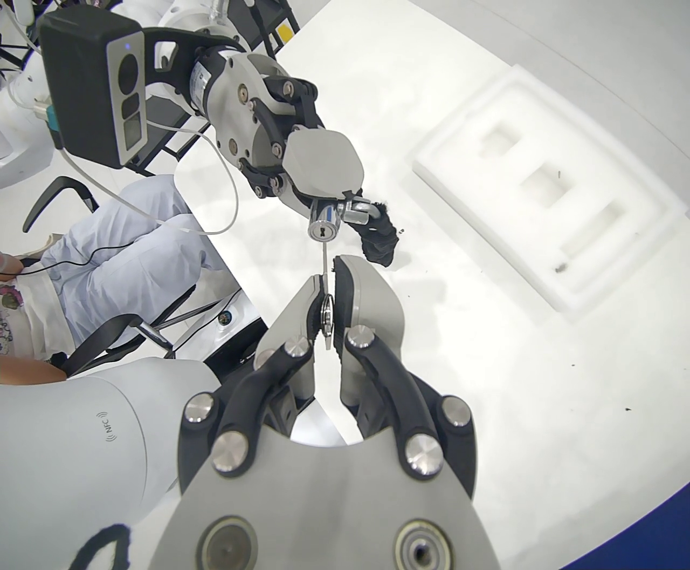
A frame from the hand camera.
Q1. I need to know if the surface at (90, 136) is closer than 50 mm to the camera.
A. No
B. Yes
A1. A.

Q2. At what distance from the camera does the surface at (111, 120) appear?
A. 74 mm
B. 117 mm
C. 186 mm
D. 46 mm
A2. B.

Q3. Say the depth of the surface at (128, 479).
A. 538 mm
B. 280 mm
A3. B.

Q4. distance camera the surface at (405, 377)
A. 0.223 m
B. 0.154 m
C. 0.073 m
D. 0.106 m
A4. C.

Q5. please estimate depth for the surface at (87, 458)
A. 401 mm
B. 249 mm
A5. B.

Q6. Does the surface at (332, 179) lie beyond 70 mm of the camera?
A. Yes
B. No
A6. A.

